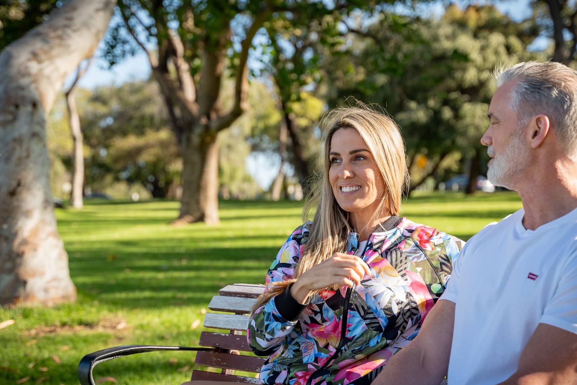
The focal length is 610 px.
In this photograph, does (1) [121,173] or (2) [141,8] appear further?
(1) [121,173]

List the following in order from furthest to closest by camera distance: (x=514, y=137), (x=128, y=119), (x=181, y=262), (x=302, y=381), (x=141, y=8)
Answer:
1. (x=128, y=119)
2. (x=141, y=8)
3. (x=181, y=262)
4. (x=302, y=381)
5. (x=514, y=137)

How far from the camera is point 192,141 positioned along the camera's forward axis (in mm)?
17866

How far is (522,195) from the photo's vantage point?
2129 millimetres

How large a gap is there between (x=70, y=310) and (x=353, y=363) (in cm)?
527

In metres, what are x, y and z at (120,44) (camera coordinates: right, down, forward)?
(-4.83, -4.25, 17.44)

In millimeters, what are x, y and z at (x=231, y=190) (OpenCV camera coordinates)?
(-4197, -177, 44639)

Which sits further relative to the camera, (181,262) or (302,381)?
(181,262)

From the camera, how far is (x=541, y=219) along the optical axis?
208 centimetres

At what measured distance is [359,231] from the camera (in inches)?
118

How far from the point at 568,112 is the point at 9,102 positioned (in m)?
6.29

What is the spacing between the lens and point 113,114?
54.7 meters

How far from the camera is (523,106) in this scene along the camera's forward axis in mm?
2095

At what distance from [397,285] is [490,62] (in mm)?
30763

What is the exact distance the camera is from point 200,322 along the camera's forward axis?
6685 mm

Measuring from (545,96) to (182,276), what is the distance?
808 cm

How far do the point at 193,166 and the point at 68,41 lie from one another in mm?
10747

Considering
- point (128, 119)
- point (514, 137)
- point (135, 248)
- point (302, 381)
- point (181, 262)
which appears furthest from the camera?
point (128, 119)

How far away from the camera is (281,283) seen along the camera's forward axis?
2672 millimetres

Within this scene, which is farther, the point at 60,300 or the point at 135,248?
the point at 135,248

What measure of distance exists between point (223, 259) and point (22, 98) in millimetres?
5026

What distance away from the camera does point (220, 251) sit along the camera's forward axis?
39.6 ft

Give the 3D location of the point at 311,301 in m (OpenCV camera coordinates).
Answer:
(0.10, 0.48, 2.69)
